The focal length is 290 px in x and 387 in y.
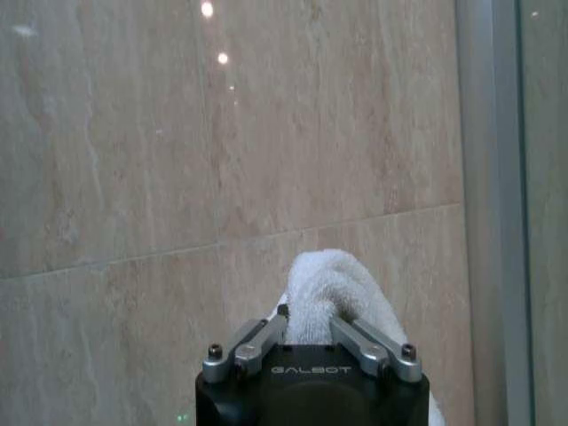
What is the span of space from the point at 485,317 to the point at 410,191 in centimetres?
11.6

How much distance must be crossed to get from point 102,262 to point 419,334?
32.2cm

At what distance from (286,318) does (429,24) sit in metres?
0.261

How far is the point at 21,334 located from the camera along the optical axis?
27.6 cm

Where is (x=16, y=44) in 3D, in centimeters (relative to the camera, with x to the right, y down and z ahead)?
(-24.6, -11.8, 26.3)

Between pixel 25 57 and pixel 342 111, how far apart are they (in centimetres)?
29.5

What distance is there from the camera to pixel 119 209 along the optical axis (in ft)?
0.904

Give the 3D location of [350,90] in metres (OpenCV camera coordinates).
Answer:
(0.061, -0.095, 0.284)

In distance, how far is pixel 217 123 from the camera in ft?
0.910

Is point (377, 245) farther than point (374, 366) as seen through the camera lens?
Yes

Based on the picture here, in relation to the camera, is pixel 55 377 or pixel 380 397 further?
pixel 55 377

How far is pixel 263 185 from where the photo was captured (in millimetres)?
283

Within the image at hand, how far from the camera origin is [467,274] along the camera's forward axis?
0.299 meters

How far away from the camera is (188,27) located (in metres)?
0.271

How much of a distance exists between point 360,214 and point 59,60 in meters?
0.304

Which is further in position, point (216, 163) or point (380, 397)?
point (216, 163)

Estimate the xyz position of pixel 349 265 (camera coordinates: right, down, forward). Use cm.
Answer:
(4.1, 2.4, 19.5)

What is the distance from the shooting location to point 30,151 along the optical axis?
268mm

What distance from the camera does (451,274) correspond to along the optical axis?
0.300m

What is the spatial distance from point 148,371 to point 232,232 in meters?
0.133

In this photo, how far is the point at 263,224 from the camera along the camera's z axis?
0.285 metres
